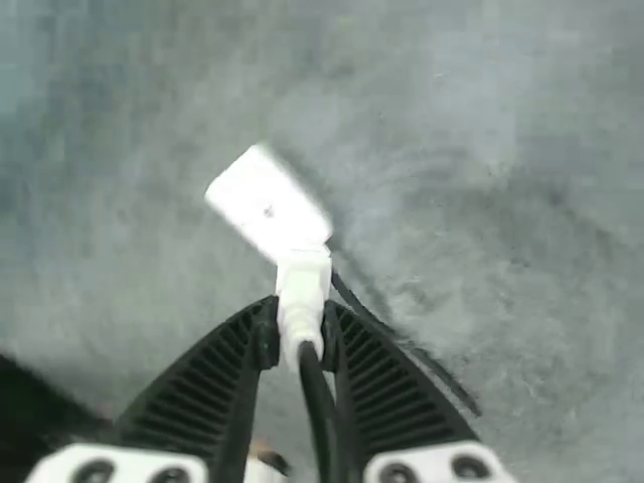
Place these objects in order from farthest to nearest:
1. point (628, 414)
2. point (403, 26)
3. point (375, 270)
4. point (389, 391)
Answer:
point (628, 414)
point (375, 270)
point (403, 26)
point (389, 391)

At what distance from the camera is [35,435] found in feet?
0.784

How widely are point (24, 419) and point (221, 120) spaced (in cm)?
18.9

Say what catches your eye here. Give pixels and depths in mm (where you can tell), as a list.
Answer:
- cord (317, 403)
- plug (302, 287): 135 mm

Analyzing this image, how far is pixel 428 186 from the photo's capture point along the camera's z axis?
0.678 ft

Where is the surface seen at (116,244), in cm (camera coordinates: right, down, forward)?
(-10.0, 0.1, 21.1)

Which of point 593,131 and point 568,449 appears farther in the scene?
point 568,449

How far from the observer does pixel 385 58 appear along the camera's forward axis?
0.623 feet

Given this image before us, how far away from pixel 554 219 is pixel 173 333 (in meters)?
0.193

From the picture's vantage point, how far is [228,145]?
0.198 m

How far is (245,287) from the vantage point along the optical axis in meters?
0.220

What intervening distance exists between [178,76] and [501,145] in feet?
0.465

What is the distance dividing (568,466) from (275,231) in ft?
0.735

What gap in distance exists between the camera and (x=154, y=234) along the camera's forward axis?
8.28 inches

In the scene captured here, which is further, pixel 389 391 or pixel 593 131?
pixel 593 131

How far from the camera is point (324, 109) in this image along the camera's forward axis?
0.195 metres

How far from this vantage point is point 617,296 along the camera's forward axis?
8.97 inches

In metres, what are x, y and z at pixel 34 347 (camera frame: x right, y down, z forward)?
(-0.149, 0.053, 0.229)
